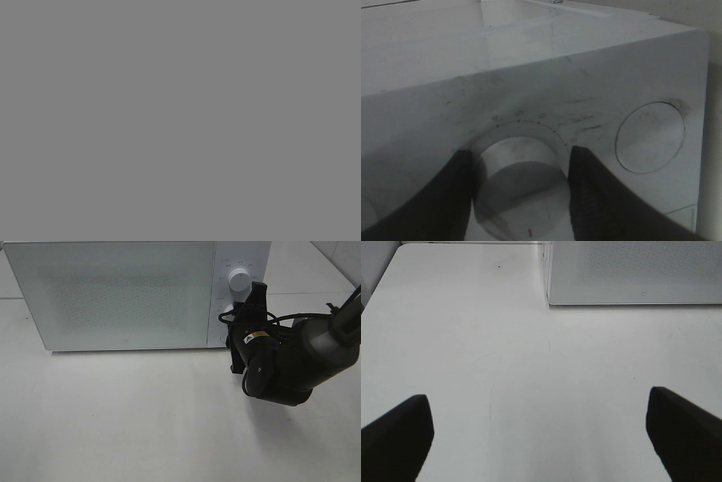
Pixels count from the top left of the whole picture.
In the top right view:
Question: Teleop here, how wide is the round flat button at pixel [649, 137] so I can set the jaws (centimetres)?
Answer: ~3.5 centimeters

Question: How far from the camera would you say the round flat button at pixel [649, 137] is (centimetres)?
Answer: ~14.4 centimeters

